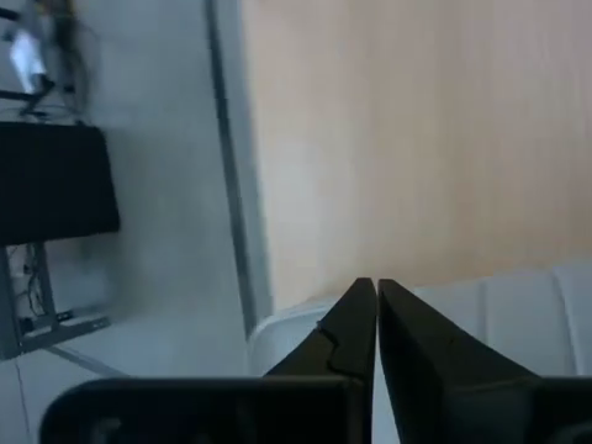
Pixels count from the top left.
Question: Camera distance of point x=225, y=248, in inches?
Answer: Around 68.6 inches.

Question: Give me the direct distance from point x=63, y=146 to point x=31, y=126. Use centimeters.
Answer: Around 15.0 centimeters.

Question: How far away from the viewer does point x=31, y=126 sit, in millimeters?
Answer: Around 2020 millimeters.

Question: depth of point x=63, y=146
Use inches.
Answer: Around 83.1 inches.

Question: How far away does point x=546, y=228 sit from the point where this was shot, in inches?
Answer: Around 5.9 inches.

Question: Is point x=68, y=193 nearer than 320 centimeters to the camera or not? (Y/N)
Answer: Y.

